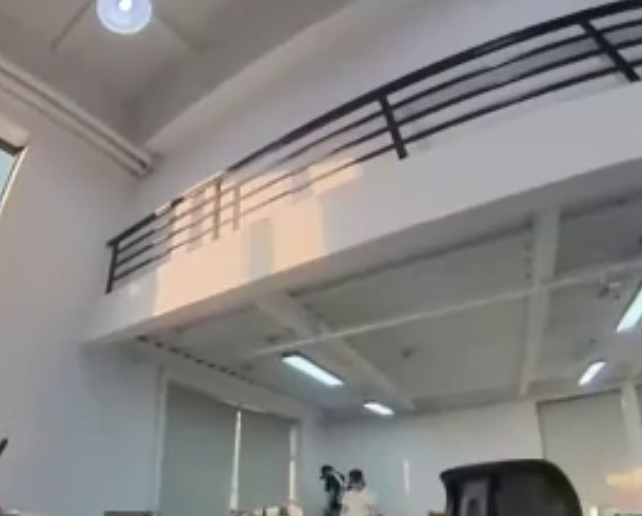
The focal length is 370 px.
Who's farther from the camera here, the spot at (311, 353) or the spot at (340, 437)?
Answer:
the spot at (340, 437)
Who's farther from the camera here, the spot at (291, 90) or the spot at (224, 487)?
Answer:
the spot at (224, 487)
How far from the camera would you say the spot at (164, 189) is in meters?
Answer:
3.99 metres
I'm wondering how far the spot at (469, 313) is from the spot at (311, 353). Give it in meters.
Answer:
1.65 metres
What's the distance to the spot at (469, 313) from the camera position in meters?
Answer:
3.69 metres
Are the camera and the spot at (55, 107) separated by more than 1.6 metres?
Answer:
yes
